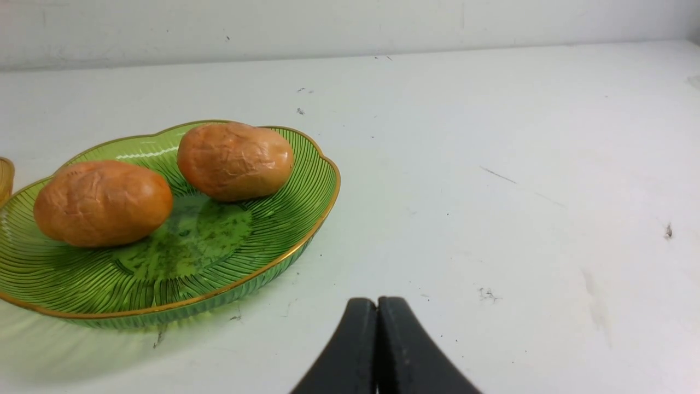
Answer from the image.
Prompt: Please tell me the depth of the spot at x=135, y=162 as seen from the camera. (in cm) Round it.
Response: 44 centimetres.

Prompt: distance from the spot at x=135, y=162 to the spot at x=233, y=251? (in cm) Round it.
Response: 15 centimetres.

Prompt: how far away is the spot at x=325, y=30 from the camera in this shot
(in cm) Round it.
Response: 74 centimetres.

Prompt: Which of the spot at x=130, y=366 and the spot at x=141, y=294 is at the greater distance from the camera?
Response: The spot at x=141, y=294.

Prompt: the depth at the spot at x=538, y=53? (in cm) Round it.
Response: 72 centimetres.

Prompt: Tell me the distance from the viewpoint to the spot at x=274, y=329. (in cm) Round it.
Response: 31 centimetres.

